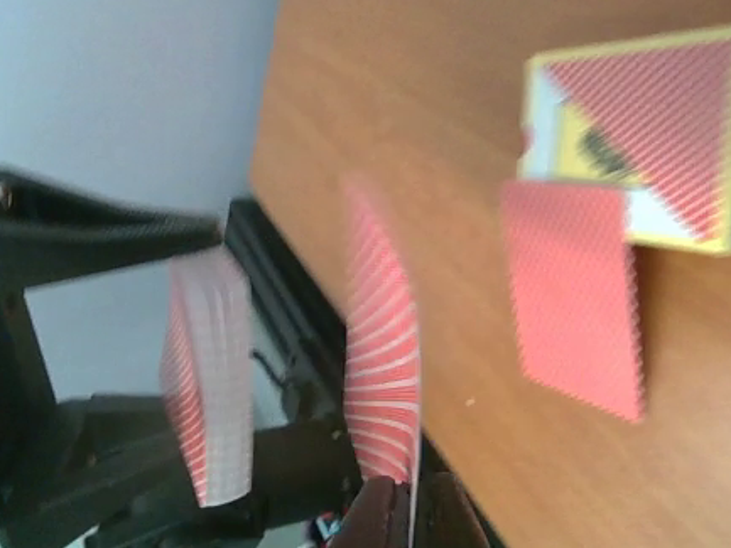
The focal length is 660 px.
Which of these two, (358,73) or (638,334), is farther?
(358,73)

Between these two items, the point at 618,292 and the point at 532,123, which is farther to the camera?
the point at 532,123

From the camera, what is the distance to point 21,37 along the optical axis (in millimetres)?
506

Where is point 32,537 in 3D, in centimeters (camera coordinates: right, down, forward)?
(-9.6, 7.7, 19.7)

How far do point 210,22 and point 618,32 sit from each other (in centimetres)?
40.0

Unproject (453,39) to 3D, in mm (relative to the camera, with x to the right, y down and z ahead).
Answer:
(44, -116, 326)

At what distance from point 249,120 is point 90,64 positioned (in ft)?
0.448

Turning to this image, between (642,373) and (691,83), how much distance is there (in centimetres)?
10.2

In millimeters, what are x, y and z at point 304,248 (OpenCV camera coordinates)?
(-44, -18, 489)

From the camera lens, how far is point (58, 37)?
51.5cm

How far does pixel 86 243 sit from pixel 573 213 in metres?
0.158

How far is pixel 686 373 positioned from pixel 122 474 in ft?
0.608

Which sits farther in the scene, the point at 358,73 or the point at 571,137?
the point at 358,73

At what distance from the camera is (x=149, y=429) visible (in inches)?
9.02

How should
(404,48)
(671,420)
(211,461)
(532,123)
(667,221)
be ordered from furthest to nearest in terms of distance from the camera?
(404,48) > (532,123) > (671,420) > (667,221) > (211,461)

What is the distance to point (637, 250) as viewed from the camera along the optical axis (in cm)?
23.3

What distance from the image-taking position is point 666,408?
0.224m

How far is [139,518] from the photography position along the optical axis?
1.117ft

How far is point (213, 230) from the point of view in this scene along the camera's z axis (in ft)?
0.639

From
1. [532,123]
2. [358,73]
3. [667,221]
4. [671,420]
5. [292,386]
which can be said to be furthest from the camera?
[292,386]

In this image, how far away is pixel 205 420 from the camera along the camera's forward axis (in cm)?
17.3

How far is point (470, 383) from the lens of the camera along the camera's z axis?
321 millimetres

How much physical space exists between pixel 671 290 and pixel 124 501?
19.1 centimetres
